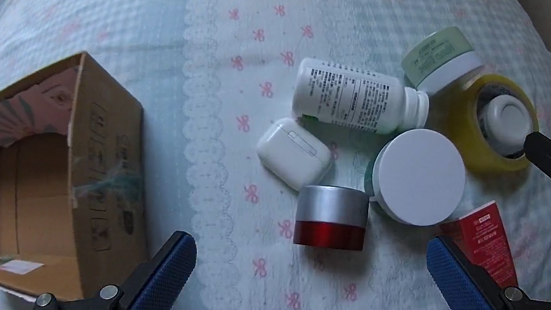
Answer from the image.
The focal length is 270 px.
**If the photo were rotated 180 degrees, which side of the white bottle located at (338,94) would the red packet located at (479,233) be on, right or left?**
left

**Which side should I shove the red packet located at (479,233) from, right or left, so it slides out of the frame across the more distant side edge?**
right

